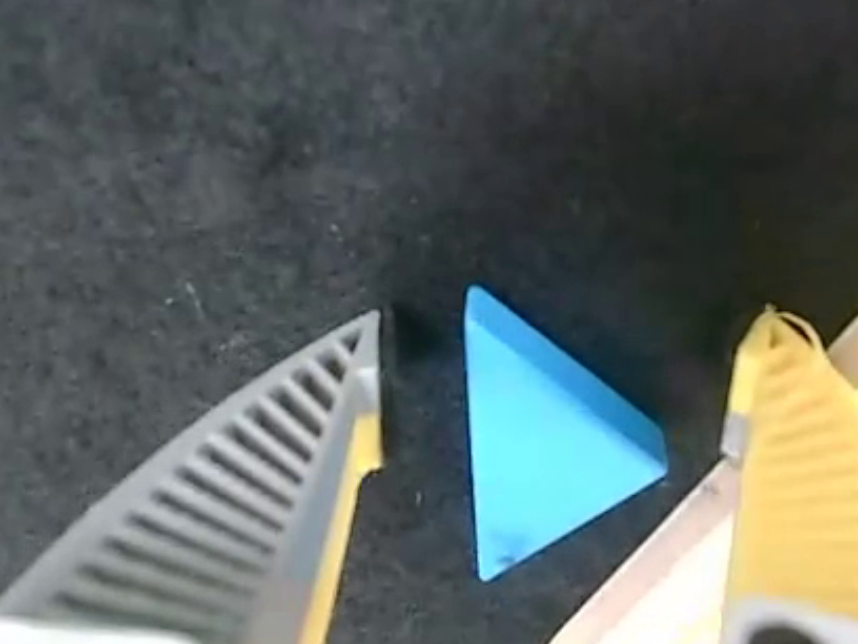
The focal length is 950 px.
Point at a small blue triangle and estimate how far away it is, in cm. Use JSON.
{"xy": [562, 449], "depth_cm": 11.3}
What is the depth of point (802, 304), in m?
0.109
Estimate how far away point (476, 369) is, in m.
0.109
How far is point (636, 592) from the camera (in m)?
0.135
